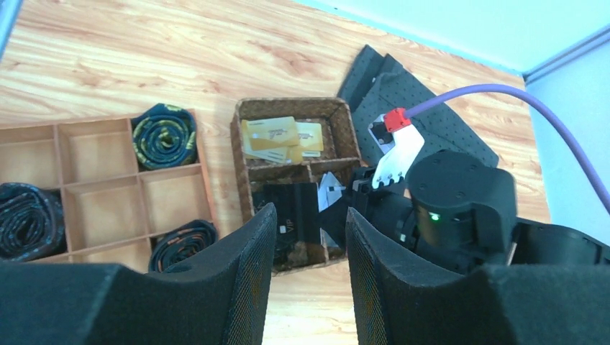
> Align with the yellow card seen at (272,132): left or right?
(1) left (2) right
(1) left
> What's the distance between the gripper's fingertips and the wooden divided tray seen at (128,204)?
(1) 385 mm (2) 809 mm
(1) 385 mm
> Along the approach direction, how far is the yellow card seen at (272,132) past the fingertips?
(1) 1433 mm (2) 677 mm (3) 319 mm (4) 3035 mm
(3) 319 mm
